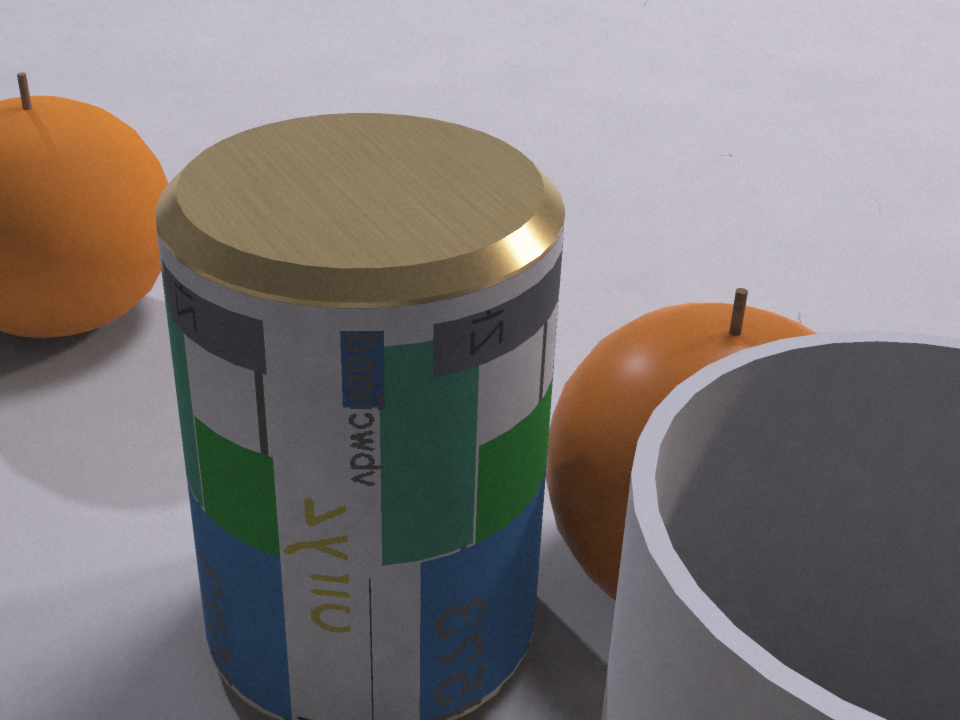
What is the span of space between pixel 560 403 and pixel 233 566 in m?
0.081

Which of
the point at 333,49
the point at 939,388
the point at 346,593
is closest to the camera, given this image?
the point at 939,388

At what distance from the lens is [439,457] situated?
219 mm

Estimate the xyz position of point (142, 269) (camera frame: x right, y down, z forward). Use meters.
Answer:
(-0.099, -0.027, 0.367)

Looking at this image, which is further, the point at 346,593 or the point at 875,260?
the point at 875,260

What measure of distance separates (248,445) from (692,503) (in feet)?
0.257

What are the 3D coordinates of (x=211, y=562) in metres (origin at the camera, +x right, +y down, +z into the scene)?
(-0.053, 0.040, 0.246)

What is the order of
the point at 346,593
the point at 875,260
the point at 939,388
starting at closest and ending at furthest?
the point at 939,388
the point at 346,593
the point at 875,260

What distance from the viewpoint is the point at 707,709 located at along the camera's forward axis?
14.1 centimetres

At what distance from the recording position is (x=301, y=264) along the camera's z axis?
0.655 ft

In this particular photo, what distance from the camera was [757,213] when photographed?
47.3 centimetres

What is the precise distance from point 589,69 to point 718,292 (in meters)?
0.217

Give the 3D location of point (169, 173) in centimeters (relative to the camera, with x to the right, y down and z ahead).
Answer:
(-12.1, -7.3, 48.7)

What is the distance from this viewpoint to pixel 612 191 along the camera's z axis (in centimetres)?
48.6

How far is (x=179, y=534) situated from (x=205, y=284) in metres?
0.122

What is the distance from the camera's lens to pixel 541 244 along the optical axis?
21.5 centimetres

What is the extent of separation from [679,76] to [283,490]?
42.8cm

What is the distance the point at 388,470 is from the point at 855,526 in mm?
79

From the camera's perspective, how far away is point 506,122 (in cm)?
54.2

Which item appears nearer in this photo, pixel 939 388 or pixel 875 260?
pixel 939 388

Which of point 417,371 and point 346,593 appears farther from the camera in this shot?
point 346,593

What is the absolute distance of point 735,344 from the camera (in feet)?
0.853

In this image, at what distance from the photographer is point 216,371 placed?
0.215 metres
